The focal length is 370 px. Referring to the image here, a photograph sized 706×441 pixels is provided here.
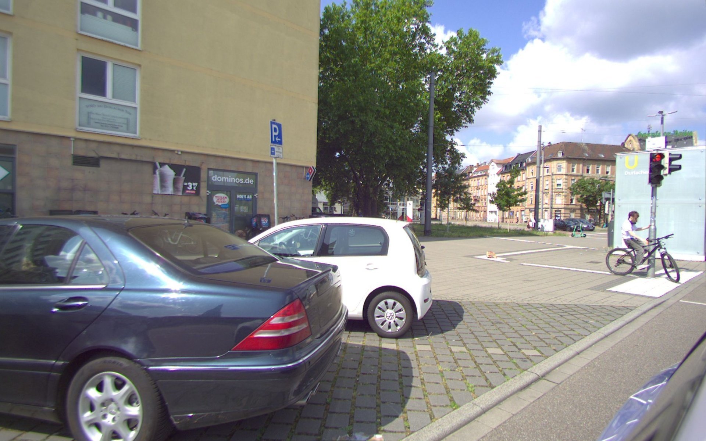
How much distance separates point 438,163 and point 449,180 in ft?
45.4

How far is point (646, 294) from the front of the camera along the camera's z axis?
23.9 feet

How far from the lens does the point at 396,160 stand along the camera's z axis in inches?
1033

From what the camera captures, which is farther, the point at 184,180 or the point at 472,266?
the point at 184,180

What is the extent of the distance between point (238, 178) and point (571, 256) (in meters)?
13.4

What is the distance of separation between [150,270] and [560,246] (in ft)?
63.3

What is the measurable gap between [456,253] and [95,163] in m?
12.4

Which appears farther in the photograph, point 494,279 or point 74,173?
point 74,173

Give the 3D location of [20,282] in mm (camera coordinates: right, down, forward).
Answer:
(-2262, 439, 2517)

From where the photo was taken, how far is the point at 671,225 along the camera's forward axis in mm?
14046

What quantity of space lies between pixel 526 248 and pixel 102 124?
1732cm

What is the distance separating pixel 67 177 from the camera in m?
10.5

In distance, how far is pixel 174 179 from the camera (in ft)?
40.5

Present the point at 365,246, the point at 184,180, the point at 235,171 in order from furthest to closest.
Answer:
the point at 235,171, the point at 184,180, the point at 365,246

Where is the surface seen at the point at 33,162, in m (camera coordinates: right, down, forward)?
(-8.67, -1.42, 10.06)

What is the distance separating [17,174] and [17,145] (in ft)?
2.41

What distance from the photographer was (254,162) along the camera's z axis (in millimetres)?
14234

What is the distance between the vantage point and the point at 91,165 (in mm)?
10899

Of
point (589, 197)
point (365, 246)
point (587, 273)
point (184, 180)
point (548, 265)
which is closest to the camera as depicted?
point (365, 246)

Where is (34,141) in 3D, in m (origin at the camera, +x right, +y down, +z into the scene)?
(-8.65, -1.99, 10.05)

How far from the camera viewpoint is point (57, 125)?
33.8 ft

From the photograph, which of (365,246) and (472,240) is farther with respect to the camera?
(472,240)

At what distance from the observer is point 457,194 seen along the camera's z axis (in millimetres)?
26193
